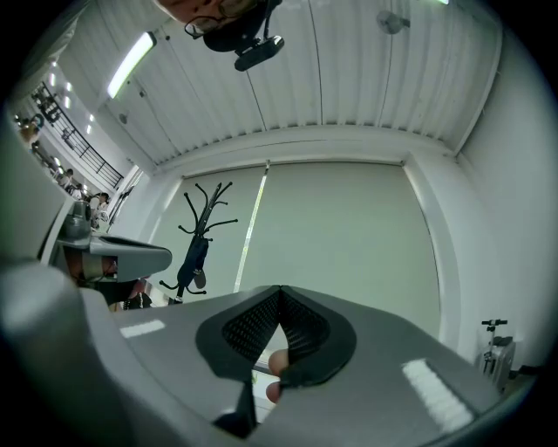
**Question:** Quick one: depth of the spot at pixel (252, 208)?
**Answer:** approx. 1.35 m

**Question:** Please give distance of the spot at pixel (274, 340) from the spot at pixel (346, 170).
**Answer:** approx. 1.71 m

**Question:** camera to the spot at pixel (274, 340) distance pls
**Answer:** approx. 0.75 m

**Question:** Tell me the distance from the camera to the spot at pixel (283, 168).
**Answer:** approx. 1.54 m

**Question:** Could you check which is nearer to the camera, the spot at pixel (246, 175) or the spot at pixel (346, 170)?
**Answer:** the spot at pixel (346, 170)

**Question:** What distance is there between the spot at pixel (364, 148) and the spot at pixel (283, 168)?
**Answer:** approx. 0.98 m

**Question:** Checking: how far is the spot at pixel (364, 148) from my camera right now?
**Answer:** approx. 1.25 m

**Question:** Using depth, how far is the spot at pixel (252, 208) from the spot at pixel (353, 154)?
**Answer:** approx. 1.31 m

